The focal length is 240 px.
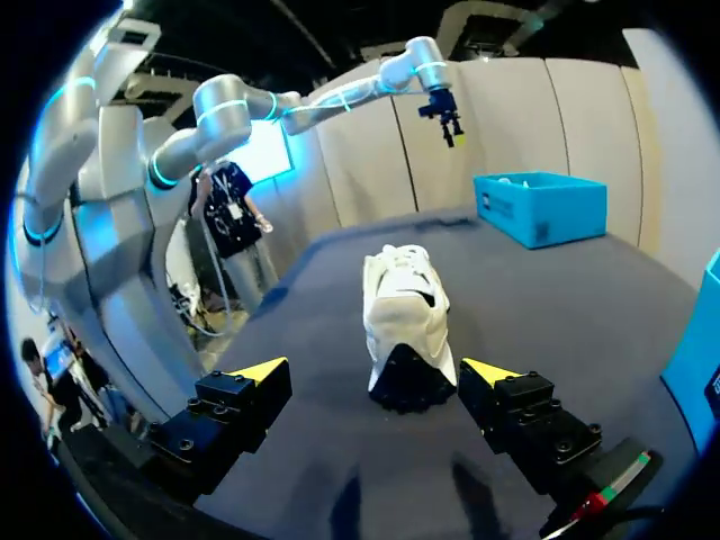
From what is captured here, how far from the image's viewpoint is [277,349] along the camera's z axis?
13.83 inches

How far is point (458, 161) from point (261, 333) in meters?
1.841

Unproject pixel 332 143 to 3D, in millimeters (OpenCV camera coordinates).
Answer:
(-369, -1147, 1783)

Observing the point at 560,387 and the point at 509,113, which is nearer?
the point at 560,387

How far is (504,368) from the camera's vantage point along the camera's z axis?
224mm

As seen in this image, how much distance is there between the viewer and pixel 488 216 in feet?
2.191

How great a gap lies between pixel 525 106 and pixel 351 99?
5.570ft

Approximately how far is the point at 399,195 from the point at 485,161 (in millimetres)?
844

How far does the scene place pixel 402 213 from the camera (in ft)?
5.957

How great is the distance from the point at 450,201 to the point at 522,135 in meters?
0.916

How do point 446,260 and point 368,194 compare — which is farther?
point 368,194

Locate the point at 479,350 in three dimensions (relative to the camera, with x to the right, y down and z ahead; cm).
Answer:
(12.8, 9.0, 26.0)

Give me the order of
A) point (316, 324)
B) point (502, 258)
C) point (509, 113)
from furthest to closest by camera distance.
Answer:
point (509, 113), point (502, 258), point (316, 324)

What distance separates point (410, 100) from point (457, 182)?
2.479 feet

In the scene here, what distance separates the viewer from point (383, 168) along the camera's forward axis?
5.578 feet

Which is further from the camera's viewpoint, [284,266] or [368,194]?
[284,266]

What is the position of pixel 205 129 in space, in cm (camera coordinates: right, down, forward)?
(-37.3, -32.3, 34.2)

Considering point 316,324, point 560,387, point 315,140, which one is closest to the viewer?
point 560,387

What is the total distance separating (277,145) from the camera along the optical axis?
170.7cm

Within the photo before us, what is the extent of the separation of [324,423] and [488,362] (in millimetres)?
197

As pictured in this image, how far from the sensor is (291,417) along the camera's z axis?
0.741 feet

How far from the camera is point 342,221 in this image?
216.3cm

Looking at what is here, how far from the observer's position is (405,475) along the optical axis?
0.148 meters
